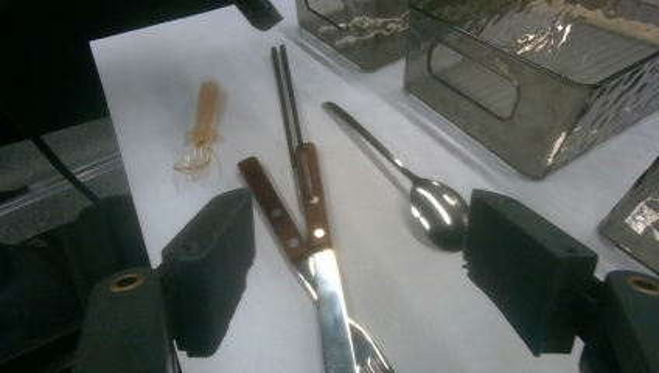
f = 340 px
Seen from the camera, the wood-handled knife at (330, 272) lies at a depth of 19.5 centimetres.
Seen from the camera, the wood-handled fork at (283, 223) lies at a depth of 21.6 centimetres.
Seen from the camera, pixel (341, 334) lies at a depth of 17.3 centimetres.
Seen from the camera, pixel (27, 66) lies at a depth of 108.3 centimetres.
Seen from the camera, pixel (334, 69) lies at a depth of 35.5 centimetres.
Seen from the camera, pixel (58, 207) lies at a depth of 109.6 centimetres.
